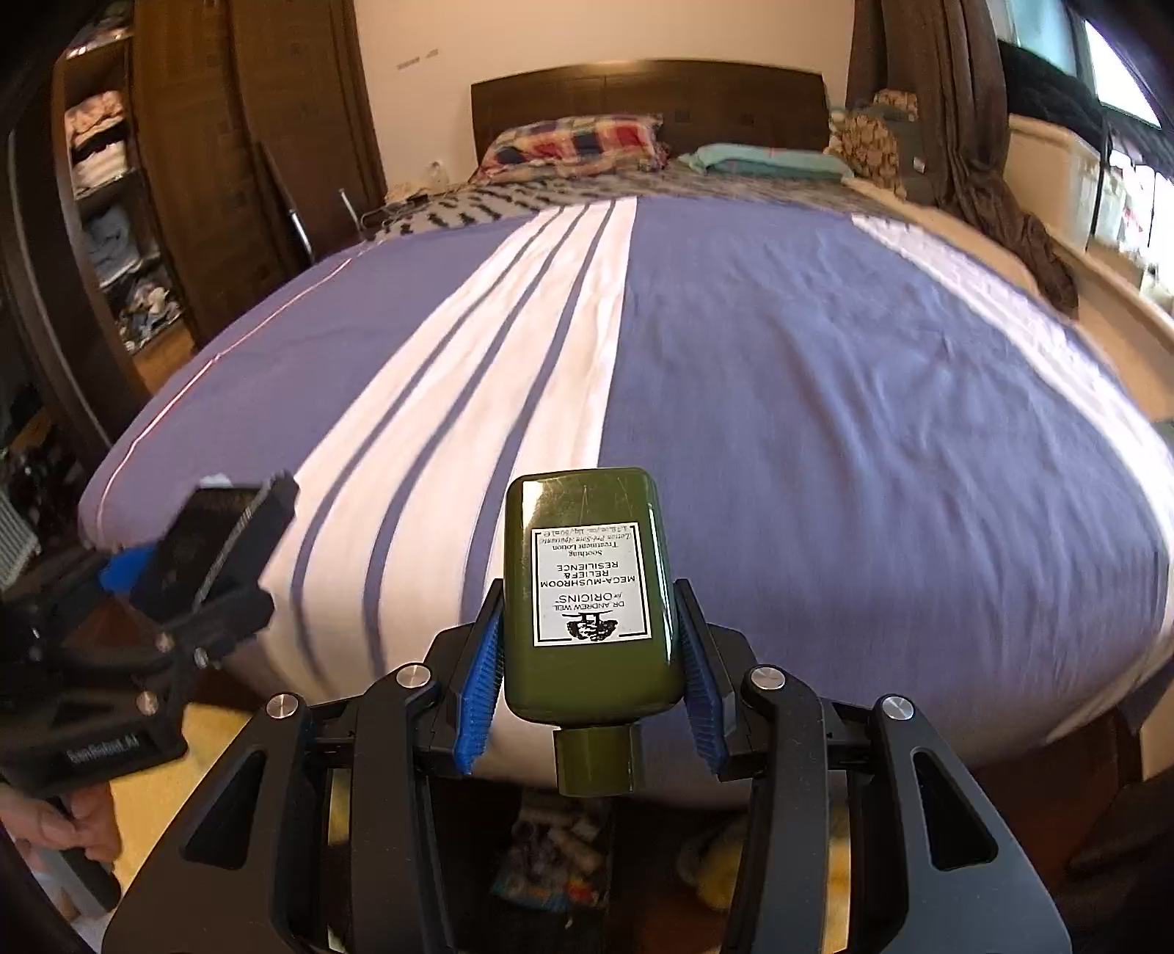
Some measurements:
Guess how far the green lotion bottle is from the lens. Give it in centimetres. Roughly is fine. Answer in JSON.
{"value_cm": 9}

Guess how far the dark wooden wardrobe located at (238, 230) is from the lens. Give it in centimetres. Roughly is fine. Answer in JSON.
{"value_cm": 103}

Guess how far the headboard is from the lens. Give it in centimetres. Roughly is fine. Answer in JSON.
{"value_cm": 129}

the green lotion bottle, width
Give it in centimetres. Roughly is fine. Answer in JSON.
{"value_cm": 4}

